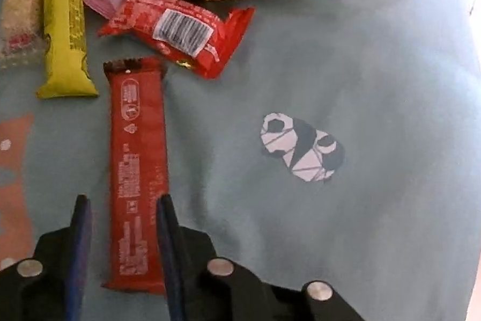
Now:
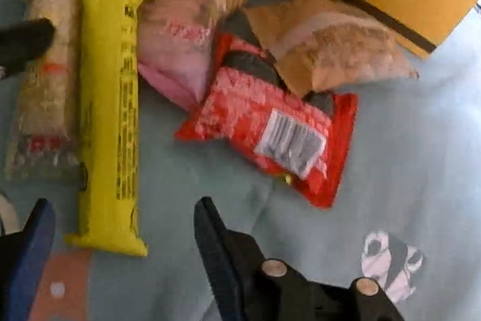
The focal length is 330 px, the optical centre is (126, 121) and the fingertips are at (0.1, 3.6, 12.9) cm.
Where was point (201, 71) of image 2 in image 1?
out of view
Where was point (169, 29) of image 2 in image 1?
out of view
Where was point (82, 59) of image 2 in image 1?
out of view
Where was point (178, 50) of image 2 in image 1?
out of view
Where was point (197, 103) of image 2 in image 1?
[115, 11]
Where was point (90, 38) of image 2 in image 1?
out of view
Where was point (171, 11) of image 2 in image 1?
out of view
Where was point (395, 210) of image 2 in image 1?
[301, 99]
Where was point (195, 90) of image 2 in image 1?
[114, 4]
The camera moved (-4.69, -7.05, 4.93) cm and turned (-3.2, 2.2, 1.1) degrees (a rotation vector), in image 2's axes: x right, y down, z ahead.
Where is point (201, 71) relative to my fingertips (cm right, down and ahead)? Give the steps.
In image 1: out of view, so can't triangulate
Depth by eye ≈ 14.2 cm
Right of the camera = (x − centre x) × depth ÷ focal length = (201 − 126) × 14.2 ÷ 330 = 3.2 cm
Down from the camera = (y − centre y) × depth ÷ focal length = (71 − 121) × 14.2 ÷ 330 = -2.2 cm
Offset = (right, down, depth) − fingertips = (3.2, -2.2, 14.2) − (0.1, 3.6, 12.9) = (3.1, -5.8, 1.3) cm
If I closed now, would that point be between the fingertips? no
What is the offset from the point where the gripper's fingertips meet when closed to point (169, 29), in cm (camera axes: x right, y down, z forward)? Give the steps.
In image 1: out of view, so can't triangulate
Depth by eye ≈ 14.5 cm
Right of the camera ≈ 1.9 cm
Down from the camera ≈ -4.2 cm
Offset = (right, down, depth) − fingertips = (1.9, -4.2, 14.5) − (0.1, 3.6, 12.9) = (1.8, -7.8, 1.6) cm
If I closed now, would that point be between the fingertips? no
